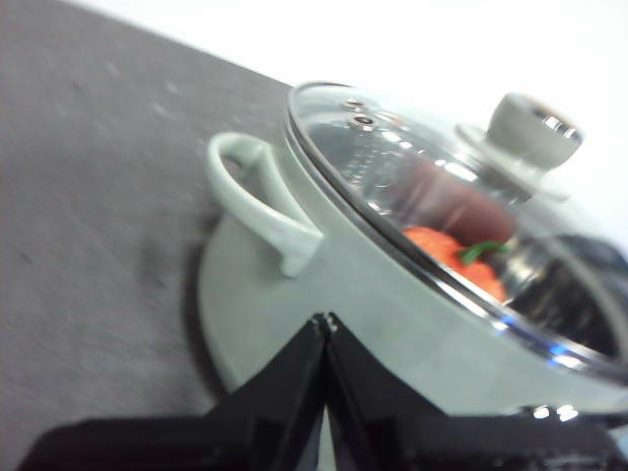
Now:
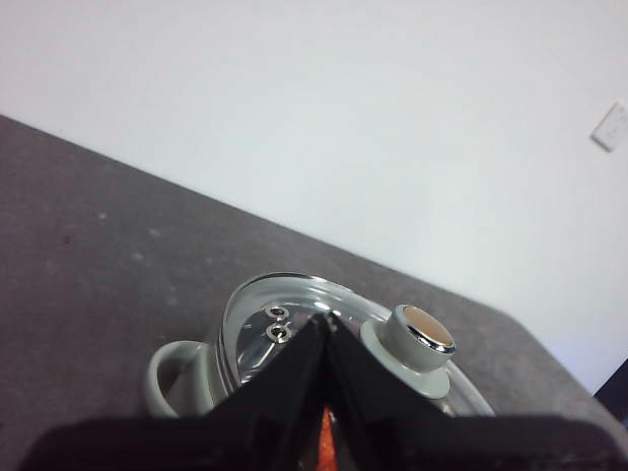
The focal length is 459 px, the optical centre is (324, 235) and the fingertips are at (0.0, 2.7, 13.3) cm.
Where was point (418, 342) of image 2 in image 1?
[542, 127]
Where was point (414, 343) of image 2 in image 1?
[536, 128]
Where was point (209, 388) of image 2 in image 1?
[288, 187]
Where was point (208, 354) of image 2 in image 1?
[277, 155]
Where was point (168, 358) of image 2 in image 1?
[227, 154]
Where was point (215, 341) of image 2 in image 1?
[281, 143]
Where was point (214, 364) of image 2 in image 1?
[289, 159]
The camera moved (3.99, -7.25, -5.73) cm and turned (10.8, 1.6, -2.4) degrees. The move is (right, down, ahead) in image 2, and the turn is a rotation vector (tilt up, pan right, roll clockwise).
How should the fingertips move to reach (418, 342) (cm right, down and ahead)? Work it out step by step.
Same point in image 1: (542, 127)
Lens distortion: small
Corrected for the turn = (542, 127) rotated by (-10.8, -1.6, 2.4) degrees = (524, 225)
Parallax in y = 225 - 342 = -117 px
Pixels from centre = 225 - 235 = -10 px
Depth = (focal length · move down - pixels from centre · move ahead) / parallax = (459 · (-7.25) - (-10) · (-5.73)) / (-117) = (-3327.75 - 57.3) / (-117) = -3385.05 / (-117) = 28.9 cm
Right of the camera = (x - centre x) · depth / focal length = (418 - 324) · 28.9 / 459 = 5.9 cm
Down from the camera = (y - centre y) · depth / focal length = (342 - 235) · 28.9 / 459 = 6.7 cm
Offset = (right, down, depth) - fingertips = (5.9, 6.7, 28.9) - (0.0, 2.7, 13.3) = (5.9, 4.0, 15.6) cm
Would closing now pinch that exact spot? no
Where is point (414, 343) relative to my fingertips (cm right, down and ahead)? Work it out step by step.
Same point in image 1: (536, 128)
Lens distortion: small
Corrected for the turn = (536, 128) rotated by (-10.8, -1.6, 2.4) degrees = (518, 225)
Parallax in y = 225 - 343 = -118 px
Pixels from centre = 225 - 235 = -10 px
Depth = (focal length · move down - pixels from centre · move ahead) / parallax = (459 · (-7.25) - (-10) · (-5.73)) / (-118) = (-3327.75 - 57.3) / (-118) = -3385.05 / (-118) = 28.7 cm
Right of the camera = (x - centre x) · depth / focal length = (414 - 324) · 28.7 / 459 = 5.6 cm
Down from the camera = (y - centre y) · depth / focal length = (343 - 235) · 28.7 / 459 = 6.8 cm
Offset = (right, down, depth) - fingertips = (5.6, 6.8, 28.7) - (0.0, 2.7, 13.3) = (5.6, 4.1, 15.4) cm
Would closing now pinch that exact spot? no
